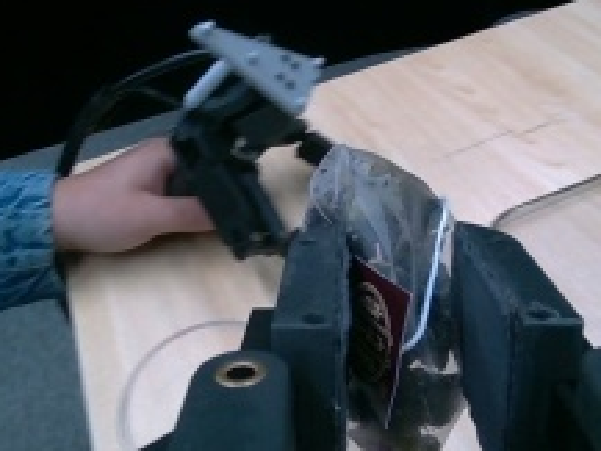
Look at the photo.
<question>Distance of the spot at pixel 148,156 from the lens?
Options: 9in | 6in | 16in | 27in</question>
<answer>16in</answer>
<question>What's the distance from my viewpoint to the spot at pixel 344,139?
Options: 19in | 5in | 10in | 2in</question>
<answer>19in</answer>
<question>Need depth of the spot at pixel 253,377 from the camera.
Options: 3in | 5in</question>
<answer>3in</answer>
